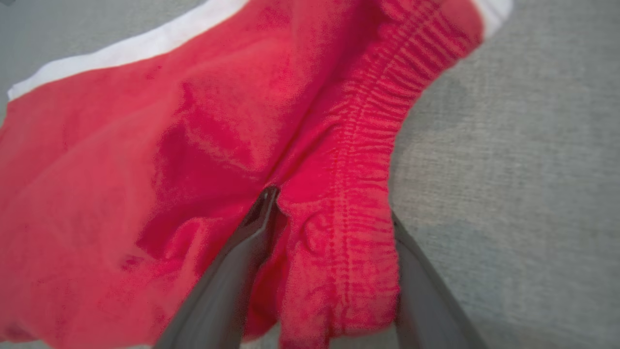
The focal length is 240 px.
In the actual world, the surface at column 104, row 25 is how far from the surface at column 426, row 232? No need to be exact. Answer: 25 centimeters.
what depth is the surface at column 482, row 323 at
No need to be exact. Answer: 7 centimeters.
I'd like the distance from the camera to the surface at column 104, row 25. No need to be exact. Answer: 17 centimeters.
